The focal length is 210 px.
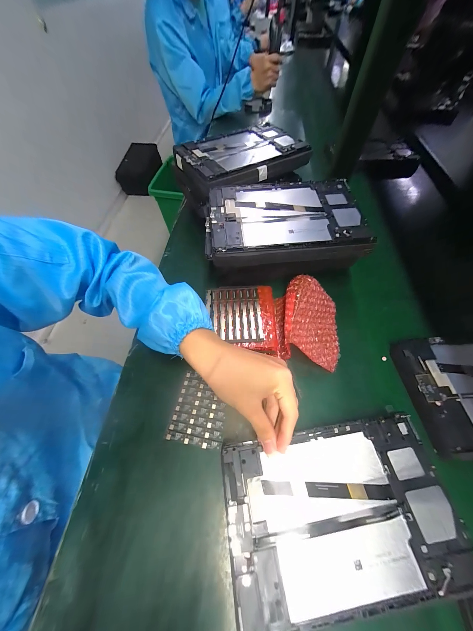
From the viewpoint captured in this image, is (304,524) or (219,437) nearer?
(304,524)

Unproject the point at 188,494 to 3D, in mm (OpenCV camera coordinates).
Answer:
(-58, 218, 261)

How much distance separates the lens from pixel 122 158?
2.032m

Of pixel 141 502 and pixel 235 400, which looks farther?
pixel 141 502

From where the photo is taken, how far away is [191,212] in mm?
491

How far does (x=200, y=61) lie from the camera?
3.336 ft

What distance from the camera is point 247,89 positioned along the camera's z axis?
0.811 m

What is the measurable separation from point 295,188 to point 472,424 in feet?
1.409

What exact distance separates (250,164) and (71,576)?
629 mm

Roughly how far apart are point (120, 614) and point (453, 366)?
1.673ft

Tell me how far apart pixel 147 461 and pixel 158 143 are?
235.8cm

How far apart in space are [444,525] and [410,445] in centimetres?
7.2

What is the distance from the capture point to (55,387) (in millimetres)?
303

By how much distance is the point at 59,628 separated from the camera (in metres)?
0.208

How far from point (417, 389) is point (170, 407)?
0.353 m

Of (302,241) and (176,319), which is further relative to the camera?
(302,241)

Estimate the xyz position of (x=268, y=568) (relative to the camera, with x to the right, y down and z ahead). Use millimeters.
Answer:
(31, 247, 209)

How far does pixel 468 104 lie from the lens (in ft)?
3.170

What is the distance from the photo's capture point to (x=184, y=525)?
25.1 cm

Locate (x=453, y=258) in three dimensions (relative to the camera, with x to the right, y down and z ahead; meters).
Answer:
(1.043, -0.274, 1.030)

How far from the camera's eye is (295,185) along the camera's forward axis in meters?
0.376
